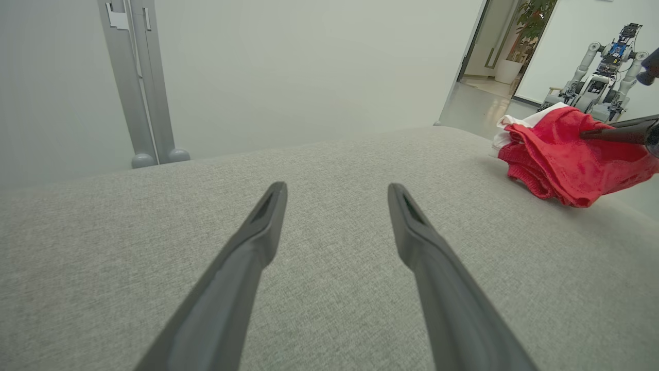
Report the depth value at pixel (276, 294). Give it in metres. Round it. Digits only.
0.15
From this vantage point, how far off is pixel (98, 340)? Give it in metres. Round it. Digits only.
0.12
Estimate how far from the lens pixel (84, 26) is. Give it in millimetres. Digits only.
372
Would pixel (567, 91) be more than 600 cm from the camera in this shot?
no
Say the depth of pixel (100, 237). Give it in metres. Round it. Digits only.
0.17
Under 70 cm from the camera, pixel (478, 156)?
yes
